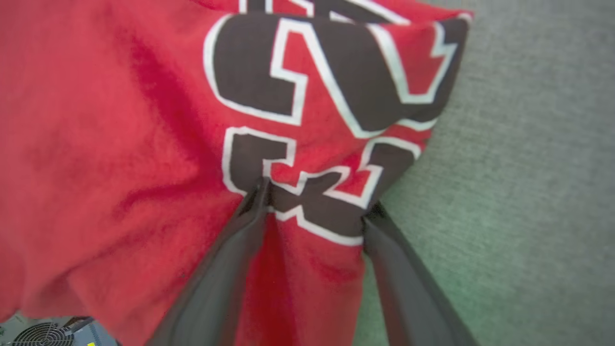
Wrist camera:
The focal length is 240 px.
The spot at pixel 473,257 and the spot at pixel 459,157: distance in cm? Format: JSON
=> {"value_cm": 4}
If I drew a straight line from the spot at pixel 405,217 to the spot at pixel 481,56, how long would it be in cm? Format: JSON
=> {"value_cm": 6}
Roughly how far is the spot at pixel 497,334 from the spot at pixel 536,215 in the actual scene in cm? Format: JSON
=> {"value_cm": 5}
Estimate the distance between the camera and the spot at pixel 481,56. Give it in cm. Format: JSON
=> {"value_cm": 7}
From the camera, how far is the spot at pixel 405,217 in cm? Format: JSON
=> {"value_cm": 9}
